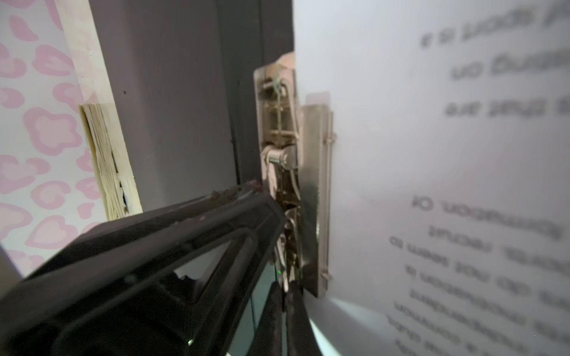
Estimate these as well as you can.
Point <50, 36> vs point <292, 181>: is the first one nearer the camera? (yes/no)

No

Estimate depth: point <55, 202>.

Around 0.437 m

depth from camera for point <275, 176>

Around 0.077 m

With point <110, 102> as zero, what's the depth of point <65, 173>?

Around 0.185 m

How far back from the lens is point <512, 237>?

Around 0.037 m

